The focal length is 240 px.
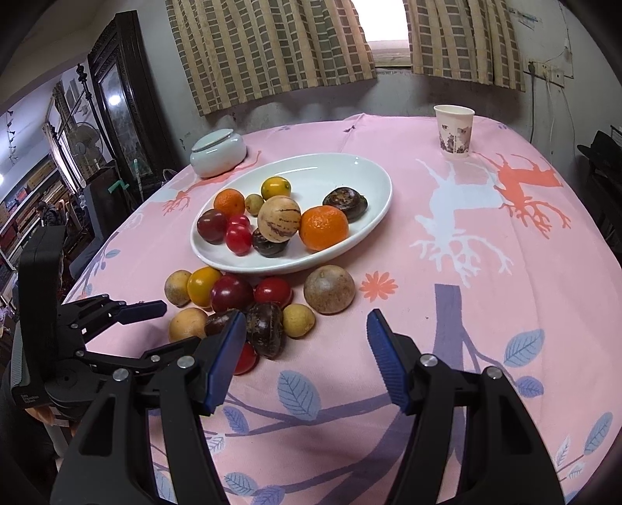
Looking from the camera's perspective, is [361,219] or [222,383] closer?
[222,383]

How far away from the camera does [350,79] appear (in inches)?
28.37

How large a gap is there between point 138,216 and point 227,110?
94.2 cm

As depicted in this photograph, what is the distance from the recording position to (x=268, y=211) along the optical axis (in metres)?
0.202

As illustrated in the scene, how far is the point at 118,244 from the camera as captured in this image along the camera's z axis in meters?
0.379

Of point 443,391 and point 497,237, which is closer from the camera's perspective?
point 443,391

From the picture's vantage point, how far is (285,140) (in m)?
0.529

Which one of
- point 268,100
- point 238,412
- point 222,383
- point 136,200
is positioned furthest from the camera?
point 136,200

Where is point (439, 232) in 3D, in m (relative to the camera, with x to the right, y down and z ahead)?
(0.138, -0.023, 0.225)

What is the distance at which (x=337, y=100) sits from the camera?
89.9 centimetres

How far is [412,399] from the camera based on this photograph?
0.061m

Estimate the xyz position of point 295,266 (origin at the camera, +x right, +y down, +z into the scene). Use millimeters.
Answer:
(-10, 10, 192)

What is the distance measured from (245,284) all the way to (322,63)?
0.937 metres

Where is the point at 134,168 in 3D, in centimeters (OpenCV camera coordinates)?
(-123.9, -61.0, 129.3)

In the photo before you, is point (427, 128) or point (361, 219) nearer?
point (361, 219)

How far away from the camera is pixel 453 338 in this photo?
0.147 m

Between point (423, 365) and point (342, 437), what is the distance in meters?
0.094

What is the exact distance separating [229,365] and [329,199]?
0.675ft

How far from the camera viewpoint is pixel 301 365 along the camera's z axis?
0.544 feet

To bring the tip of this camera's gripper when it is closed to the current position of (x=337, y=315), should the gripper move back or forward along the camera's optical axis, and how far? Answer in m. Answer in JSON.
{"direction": "forward", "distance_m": 0.061}

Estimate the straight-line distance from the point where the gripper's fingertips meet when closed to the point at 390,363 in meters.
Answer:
0.055

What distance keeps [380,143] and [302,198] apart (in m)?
0.208

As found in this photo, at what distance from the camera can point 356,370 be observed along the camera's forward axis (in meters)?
0.153

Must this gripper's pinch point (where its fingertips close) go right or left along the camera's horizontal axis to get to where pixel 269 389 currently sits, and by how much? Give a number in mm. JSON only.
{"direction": "left", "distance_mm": 30}

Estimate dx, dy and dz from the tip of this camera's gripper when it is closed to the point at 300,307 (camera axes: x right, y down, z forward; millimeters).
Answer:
(-7, 5, 52)

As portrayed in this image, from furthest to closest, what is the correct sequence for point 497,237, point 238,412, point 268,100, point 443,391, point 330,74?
1. point 268,100
2. point 330,74
3. point 497,237
4. point 238,412
5. point 443,391

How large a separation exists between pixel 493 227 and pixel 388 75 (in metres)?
0.893
